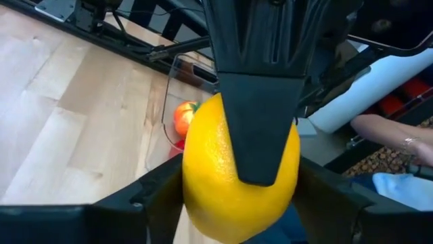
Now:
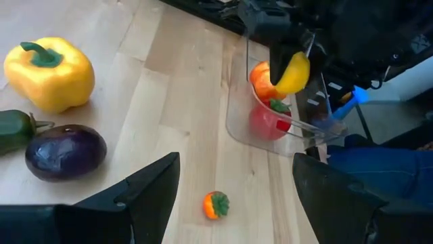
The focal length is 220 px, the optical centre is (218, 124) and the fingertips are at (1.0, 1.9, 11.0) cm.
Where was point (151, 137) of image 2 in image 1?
[54, 181]
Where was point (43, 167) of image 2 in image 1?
out of view
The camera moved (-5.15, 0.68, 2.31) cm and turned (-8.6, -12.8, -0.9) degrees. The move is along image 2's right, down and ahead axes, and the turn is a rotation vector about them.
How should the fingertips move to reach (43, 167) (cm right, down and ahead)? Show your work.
In image 1: out of view, so can't triangulate
Depth ~ 20.3 cm
Right of the camera ~ -16.4 cm
Down from the camera ~ 4.0 cm
Offset = (right, down, depth) - fingertips = (-16.4, 4.0, 20.3) - (1.0, 1.9, 11.0) = (-17.4, 2.1, 9.3) cm
Between the fingers? no
